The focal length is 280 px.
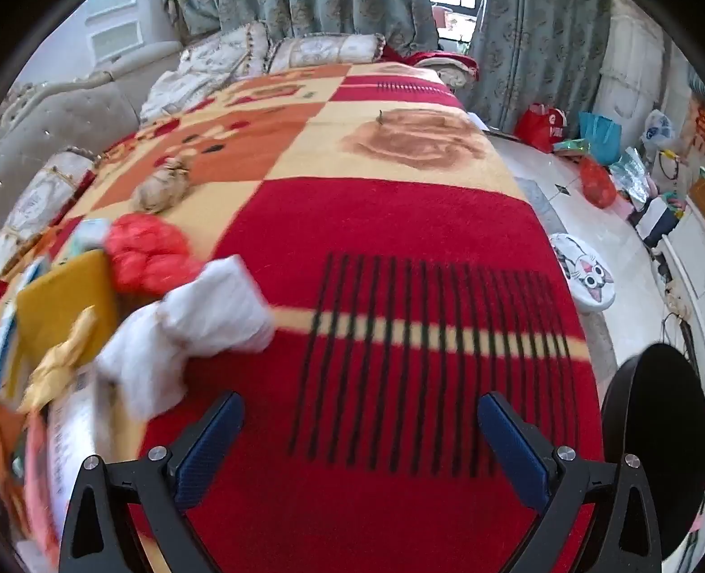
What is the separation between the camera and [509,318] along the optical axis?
5.16 inches

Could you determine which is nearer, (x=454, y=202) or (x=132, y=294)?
(x=132, y=294)

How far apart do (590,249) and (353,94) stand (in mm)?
782

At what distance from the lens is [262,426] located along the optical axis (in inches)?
4.14

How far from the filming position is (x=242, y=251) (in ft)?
0.56

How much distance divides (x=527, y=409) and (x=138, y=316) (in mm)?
183

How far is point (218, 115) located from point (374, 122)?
33.4cm

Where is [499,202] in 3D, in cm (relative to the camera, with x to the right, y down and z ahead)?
(11.6, -7.0, 19.4)

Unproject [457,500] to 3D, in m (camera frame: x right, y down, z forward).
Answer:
(0.043, 0.085, 0.081)

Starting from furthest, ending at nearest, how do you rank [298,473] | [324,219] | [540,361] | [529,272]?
[324,219], [529,272], [540,361], [298,473]

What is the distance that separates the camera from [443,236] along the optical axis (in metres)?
0.17

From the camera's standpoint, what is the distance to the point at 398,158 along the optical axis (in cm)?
23.5

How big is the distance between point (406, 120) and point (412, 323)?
28.8cm

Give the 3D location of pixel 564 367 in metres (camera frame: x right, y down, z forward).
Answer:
(0.113, 0.040, 0.112)

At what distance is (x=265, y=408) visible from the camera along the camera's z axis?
0.362ft

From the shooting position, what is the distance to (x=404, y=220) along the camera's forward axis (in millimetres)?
180

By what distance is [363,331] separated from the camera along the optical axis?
0.13 metres

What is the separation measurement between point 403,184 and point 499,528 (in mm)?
228

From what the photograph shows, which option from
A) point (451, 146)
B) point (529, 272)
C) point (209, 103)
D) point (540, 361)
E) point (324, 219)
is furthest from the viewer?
point (209, 103)

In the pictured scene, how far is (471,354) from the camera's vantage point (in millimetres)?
121

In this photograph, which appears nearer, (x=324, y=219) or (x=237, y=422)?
(x=237, y=422)

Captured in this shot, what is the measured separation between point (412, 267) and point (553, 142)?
2.13 metres
